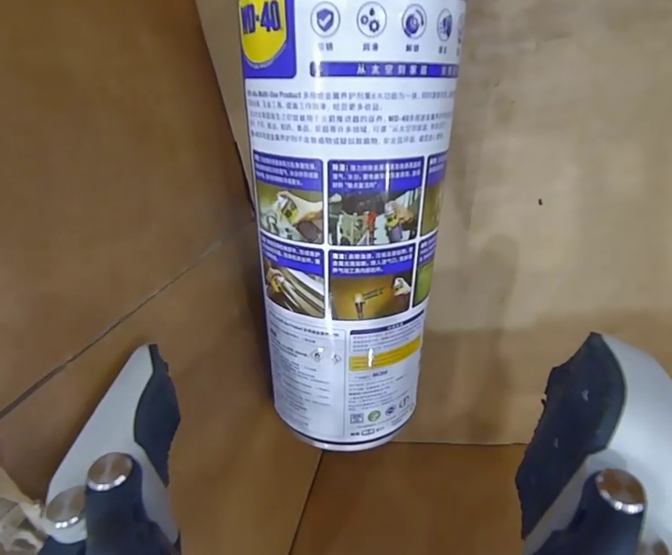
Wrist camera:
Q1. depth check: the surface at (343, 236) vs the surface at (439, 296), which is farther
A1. surface at (439, 296)

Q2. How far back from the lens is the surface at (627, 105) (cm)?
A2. 16.2

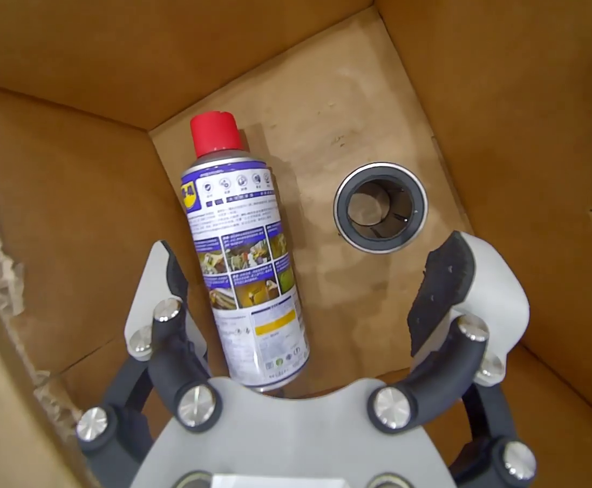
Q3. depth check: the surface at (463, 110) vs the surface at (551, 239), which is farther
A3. surface at (463, 110)

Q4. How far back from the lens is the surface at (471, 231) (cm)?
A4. 19.7

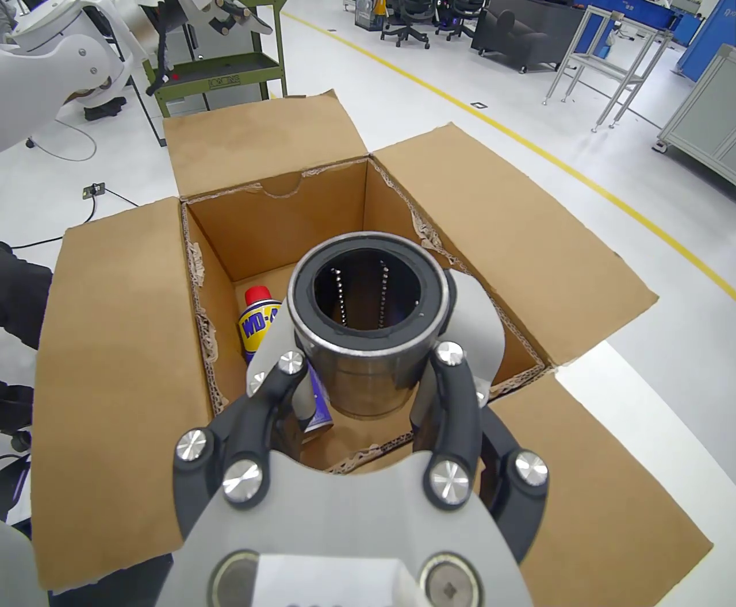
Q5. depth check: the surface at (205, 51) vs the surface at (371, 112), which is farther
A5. surface at (371, 112)

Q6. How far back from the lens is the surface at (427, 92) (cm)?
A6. 245.1

